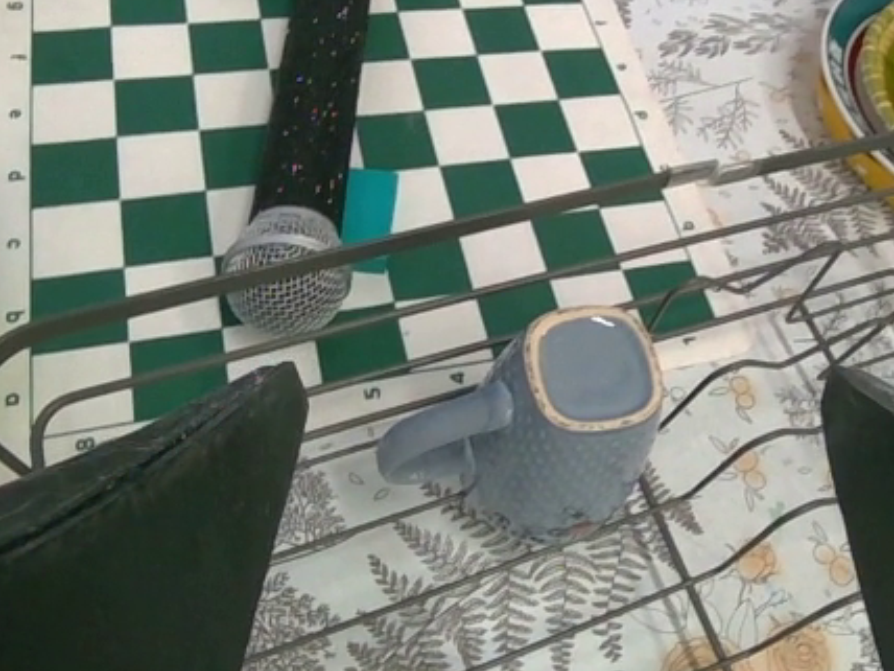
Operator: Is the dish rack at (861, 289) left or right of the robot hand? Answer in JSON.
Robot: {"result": "right"}
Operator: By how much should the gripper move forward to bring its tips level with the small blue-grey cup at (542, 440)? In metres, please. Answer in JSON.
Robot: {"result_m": 0.06}
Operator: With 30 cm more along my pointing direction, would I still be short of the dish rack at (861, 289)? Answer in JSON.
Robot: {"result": false}
